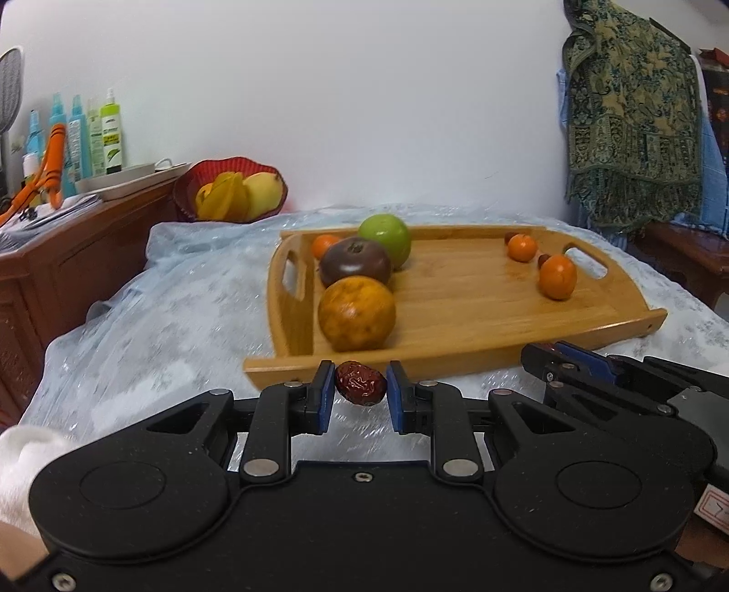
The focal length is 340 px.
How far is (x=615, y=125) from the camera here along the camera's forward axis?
0.572 meters

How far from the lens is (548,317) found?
0.276m

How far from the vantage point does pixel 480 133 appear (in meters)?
0.712

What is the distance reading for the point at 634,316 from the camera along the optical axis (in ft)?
0.766

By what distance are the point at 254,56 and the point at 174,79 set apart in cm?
19.9

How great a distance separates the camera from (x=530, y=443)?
64mm

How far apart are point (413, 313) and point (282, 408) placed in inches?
8.32

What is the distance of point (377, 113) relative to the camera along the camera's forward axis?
681 millimetres

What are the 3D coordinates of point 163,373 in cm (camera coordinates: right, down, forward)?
(-15.7, 6.9, 22.9)

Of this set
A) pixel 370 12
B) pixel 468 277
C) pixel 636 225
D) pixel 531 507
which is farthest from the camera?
pixel 636 225

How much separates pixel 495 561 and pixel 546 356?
0.554ft

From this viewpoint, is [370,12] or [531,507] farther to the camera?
[370,12]

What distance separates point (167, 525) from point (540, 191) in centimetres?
93.8

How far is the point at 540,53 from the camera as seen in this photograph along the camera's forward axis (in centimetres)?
61.9

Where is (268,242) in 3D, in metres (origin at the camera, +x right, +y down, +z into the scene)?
(-0.132, -0.062, 0.462)

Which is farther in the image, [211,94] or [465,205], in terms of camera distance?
[465,205]

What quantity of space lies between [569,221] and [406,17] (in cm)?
68.8

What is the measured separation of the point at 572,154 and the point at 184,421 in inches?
36.51

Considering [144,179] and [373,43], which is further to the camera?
[373,43]

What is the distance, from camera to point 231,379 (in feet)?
0.734

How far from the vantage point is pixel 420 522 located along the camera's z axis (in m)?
0.046

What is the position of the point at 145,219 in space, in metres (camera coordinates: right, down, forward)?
(-0.355, -0.109, 0.465)

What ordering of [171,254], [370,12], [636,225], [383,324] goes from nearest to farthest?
[383,324], [171,254], [370,12], [636,225]
